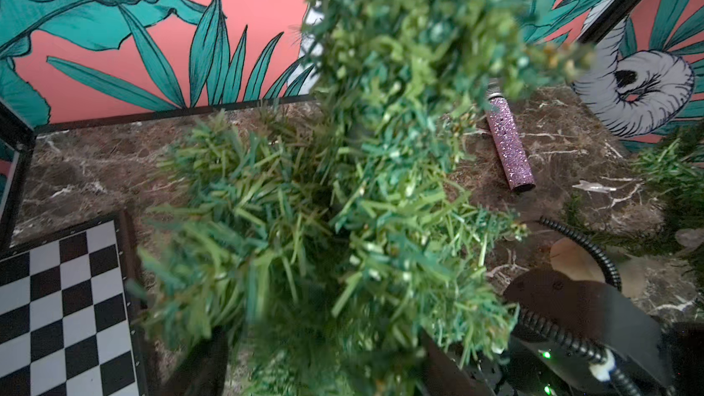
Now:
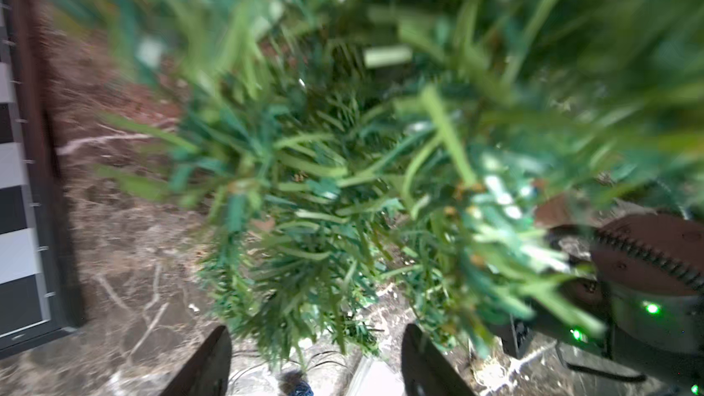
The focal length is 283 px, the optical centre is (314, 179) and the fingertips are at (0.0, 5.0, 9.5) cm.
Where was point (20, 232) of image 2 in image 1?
[129, 386]
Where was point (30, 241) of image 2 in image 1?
[136, 392]
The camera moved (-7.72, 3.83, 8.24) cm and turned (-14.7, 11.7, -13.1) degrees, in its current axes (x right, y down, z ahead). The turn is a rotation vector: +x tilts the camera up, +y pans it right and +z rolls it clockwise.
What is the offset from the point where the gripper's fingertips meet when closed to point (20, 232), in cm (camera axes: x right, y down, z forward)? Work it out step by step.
In image 1: (129, 386)
Lens distortion: small, but non-square pixels can throw off triangulation
Estimated depth ≈ 20.5 cm
Right of the camera ≈ -21.4 cm
Down from the camera ≈ 3.6 cm
From the fingertips = (right, down, depth) − fingertips = (-21.4, 3.6, 20.5) − (0.0, 5.0, 9.5) = (-21.4, -1.4, 11.0) cm
Between the fingers? no
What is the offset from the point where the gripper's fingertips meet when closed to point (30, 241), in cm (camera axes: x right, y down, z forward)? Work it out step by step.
In image 1: (136, 392)
Lens distortion: small, but non-square pixels can throw off triangulation
Estimated depth ≈ 20.6 cm
Right of the camera ≈ -20.8 cm
Down from the camera ≈ 4.3 cm
From the fingertips = (right, down, depth) − fingertips = (-20.8, 4.3, 20.6) − (0.0, 5.0, 9.5) = (-20.8, -0.7, 11.1) cm
Between the fingers? no
